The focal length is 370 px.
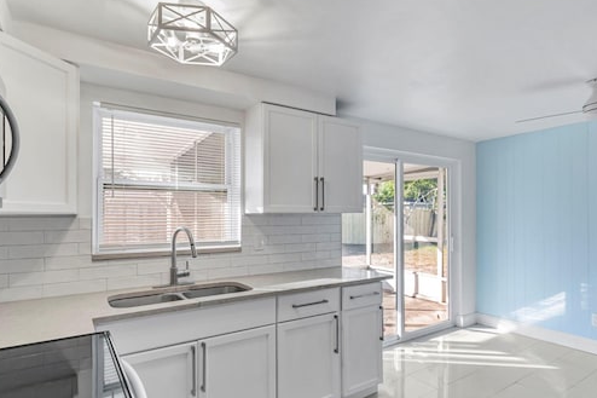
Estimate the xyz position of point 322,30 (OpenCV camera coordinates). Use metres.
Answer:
(0.14, -0.90, 2.06)

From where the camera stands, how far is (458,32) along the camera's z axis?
6.59 feet

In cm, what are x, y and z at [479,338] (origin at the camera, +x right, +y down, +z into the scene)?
(207, 159, 400)

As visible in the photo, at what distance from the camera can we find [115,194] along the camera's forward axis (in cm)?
258

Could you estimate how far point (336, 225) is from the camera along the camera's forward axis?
136 inches

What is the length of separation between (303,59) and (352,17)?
57cm

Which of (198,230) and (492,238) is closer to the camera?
(198,230)

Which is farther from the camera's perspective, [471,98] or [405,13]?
[471,98]

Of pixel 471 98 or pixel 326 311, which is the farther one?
pixel 471 98

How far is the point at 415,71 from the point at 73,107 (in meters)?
2.07

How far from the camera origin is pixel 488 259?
4482mm

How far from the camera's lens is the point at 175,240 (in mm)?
2648

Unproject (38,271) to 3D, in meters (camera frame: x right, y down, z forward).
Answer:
(-1.46, 0.42, 2.23)

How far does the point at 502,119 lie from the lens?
3.62m

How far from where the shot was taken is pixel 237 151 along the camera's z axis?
3021 millimetres

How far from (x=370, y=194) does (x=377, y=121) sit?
30.2 inches

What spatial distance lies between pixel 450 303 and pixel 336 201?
2.50 m

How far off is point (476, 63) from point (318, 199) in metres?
1.45

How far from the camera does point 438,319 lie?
4.37m

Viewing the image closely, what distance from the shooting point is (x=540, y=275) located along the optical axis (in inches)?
154

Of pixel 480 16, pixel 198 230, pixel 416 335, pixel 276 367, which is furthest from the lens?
pixel 416 335

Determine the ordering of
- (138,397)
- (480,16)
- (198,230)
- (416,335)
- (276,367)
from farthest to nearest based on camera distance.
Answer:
(416,335) > (198,230) > (276,367) > (480,16) > (138,397)

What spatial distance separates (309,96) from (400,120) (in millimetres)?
1217
